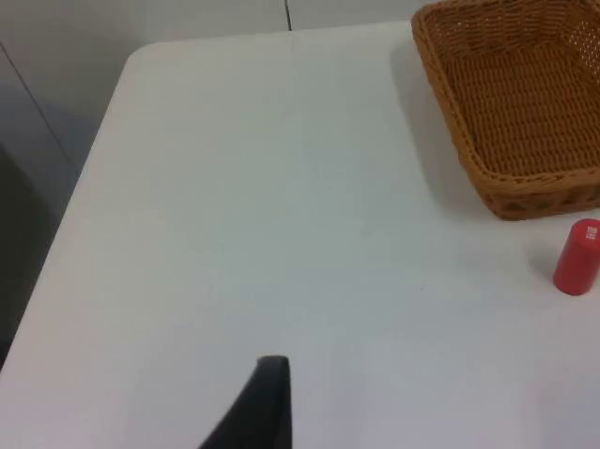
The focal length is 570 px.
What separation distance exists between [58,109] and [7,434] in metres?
0.564

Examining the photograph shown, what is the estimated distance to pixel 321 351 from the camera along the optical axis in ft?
1.443

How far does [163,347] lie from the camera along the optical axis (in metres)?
0.457

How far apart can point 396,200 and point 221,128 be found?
0.726 ft

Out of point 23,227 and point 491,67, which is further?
point 23,227

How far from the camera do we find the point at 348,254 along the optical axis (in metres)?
0.501

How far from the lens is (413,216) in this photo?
20.59 inches

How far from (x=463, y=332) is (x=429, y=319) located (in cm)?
2.7

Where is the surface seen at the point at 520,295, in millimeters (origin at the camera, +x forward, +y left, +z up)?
(455, -174, -56)

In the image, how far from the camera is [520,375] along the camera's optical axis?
411mm

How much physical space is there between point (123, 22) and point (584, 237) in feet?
2.014

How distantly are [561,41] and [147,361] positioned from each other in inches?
22.53

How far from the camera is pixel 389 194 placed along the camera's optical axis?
1.787 ft

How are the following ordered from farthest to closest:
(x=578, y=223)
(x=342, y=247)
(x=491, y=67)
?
(x=491, y=67), (x=342, y=247), (x=578, y=223)

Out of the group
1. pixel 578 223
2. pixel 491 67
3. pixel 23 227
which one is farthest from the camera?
pixel 23 227

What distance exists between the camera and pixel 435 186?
0.546 meters

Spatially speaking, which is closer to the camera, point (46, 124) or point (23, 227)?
point (46, 124)

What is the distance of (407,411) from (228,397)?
129mm

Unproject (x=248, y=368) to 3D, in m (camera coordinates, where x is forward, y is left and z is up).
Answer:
(0.436, 0.039, -0.110)

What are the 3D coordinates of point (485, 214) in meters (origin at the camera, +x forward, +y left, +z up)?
(0.515, -0.166, 0.009)

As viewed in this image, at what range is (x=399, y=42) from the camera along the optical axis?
71.7cm

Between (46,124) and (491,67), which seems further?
(46,124)

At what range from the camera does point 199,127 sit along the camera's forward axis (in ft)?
2.119
